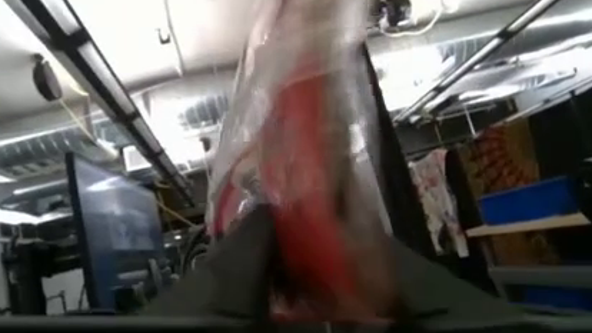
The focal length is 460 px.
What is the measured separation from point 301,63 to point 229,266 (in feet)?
0.127

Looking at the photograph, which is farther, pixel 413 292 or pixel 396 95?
pixel 396 95

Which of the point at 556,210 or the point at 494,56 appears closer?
the point at 556,210

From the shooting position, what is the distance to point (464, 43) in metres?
4.124

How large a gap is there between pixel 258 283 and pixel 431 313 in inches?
1.01

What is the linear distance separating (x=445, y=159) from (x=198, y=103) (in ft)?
7.539

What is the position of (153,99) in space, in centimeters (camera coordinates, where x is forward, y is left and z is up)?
(382.4, 120.6, 56.9)

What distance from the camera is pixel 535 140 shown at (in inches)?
141.17

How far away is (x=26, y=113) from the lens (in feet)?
12.341

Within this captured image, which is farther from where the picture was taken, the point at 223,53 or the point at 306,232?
the point at 223,53

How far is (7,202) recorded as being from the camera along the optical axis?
427.8 centimetres

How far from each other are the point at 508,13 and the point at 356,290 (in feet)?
15.238

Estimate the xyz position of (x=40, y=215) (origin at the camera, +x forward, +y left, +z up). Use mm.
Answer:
(4385, 2523, -484)

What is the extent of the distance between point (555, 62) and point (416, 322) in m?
5.357

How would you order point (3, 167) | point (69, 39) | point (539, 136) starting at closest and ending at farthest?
1. point (69, 39)
2. point (539, 136)
3. point (3, 167)

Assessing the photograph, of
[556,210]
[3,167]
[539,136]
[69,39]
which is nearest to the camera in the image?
[69,39]

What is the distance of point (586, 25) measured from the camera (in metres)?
4.237

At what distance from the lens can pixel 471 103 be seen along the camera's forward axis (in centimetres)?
501.4

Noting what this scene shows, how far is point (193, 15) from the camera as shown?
3.075m

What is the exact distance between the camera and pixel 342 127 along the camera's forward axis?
8.3 cm

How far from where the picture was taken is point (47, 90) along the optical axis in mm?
3355

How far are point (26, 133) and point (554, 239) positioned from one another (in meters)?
4.142

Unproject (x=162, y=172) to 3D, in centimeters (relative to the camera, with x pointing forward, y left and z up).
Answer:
(420.7, 123.9, -5.3)
